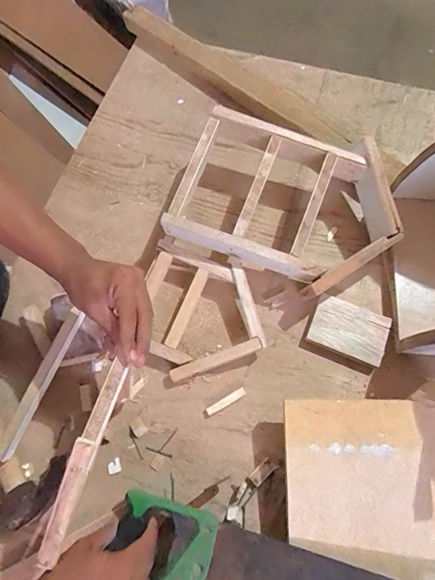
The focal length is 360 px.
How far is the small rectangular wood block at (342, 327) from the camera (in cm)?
55.9
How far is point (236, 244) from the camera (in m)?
0.54
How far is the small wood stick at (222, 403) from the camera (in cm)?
53.2
